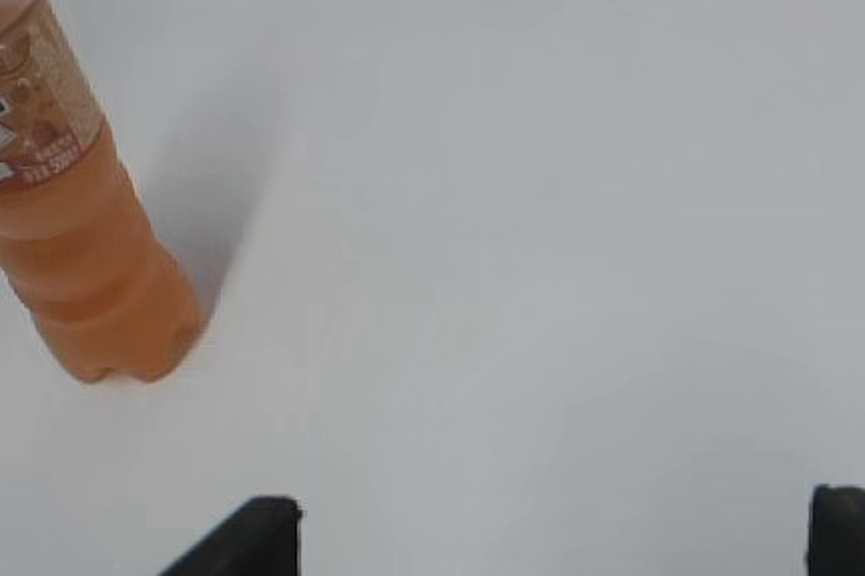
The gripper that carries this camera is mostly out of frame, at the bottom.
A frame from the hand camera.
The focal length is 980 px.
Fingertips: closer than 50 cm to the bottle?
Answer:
Yep
